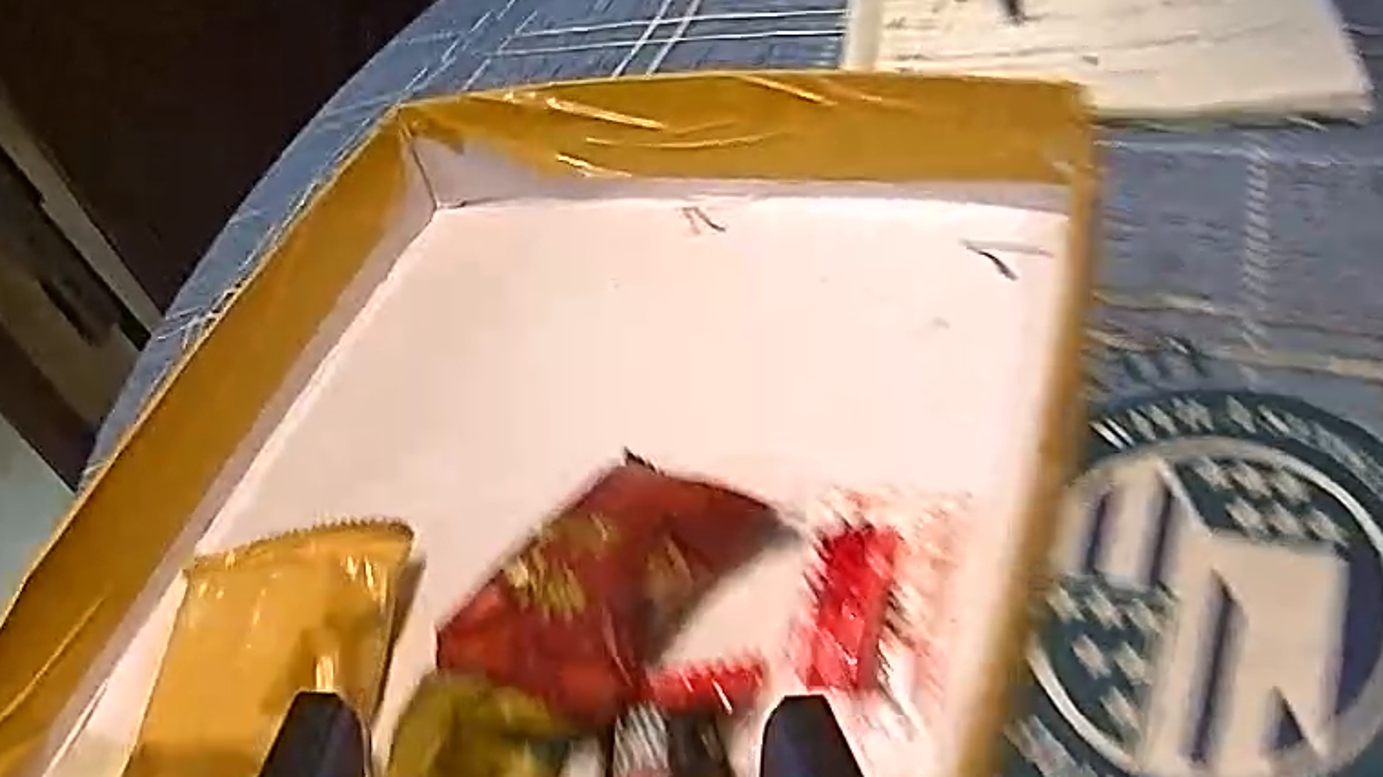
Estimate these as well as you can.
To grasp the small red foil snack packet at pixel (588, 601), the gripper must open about 1.4 inches.
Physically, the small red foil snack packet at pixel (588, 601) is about 2.4 inches in length.
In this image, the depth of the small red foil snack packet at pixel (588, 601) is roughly 8.6 inches.
